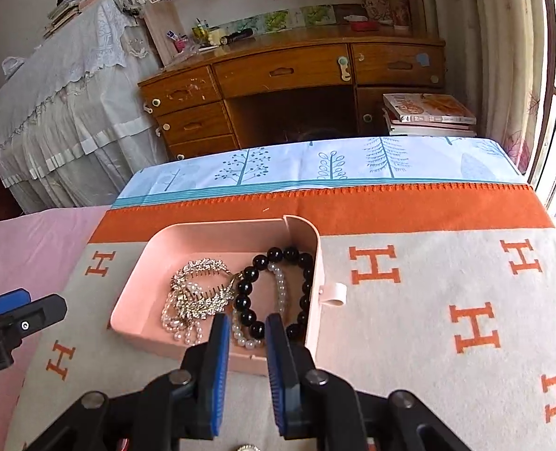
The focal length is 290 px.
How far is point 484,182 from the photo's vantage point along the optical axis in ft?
0.99

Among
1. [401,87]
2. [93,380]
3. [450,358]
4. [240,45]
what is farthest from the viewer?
[240,45]

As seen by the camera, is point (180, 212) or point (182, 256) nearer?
point (182, 256)

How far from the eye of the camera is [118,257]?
0.34m

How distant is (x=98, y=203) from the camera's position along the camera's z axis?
1386 mm

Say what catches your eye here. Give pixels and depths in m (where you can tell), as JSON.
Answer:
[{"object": "pink tray", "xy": [151, 252], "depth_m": 0.278}, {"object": "pearl bracelet", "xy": [282, 280]}, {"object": "black bead bracelet", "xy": [245, 294]}, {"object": "rhinestone hair comb", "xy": [198, 285], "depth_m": 0.276}]

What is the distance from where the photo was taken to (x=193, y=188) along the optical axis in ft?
1.37

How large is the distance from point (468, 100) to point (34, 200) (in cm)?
248.7

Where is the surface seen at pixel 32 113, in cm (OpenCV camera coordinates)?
(-137.9, -69.9, 109.8)

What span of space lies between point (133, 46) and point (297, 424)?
4.814 ft

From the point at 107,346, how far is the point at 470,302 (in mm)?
362

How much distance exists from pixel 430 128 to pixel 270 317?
75.7 cm

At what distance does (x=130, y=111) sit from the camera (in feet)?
3.59

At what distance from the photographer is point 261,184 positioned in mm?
387

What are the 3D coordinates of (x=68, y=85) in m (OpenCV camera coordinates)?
(-0.981, -0.718, 0.989)

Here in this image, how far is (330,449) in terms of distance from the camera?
4.5cm

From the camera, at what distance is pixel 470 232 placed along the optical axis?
259 millimetres

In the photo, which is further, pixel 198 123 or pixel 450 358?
pixel 198 123
